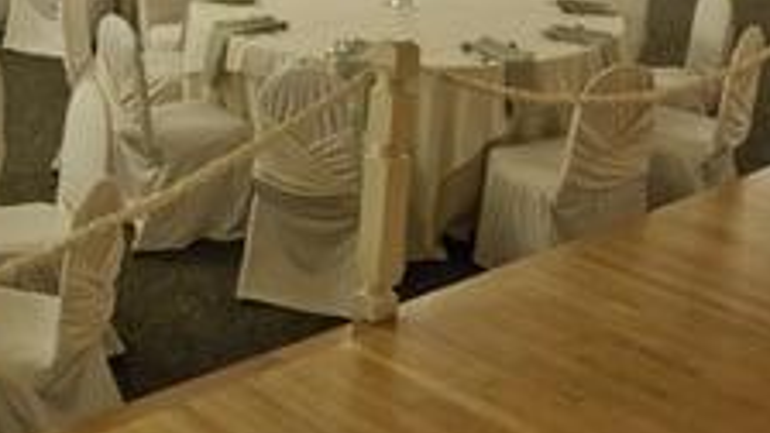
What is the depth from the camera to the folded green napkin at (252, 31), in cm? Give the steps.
Edge pixels: (207, 75), (284, 20)
True span across the view ≈ 39.8 cm
Span in pixels = √((284 − 207)² + (75 − 20)²) = 95 px
Focal length ≈ 1510 px
Distance from the camera = focal length × true span ÷ span in pixels = 1510 × 39.8 ÷ 95 = 632.6 cm
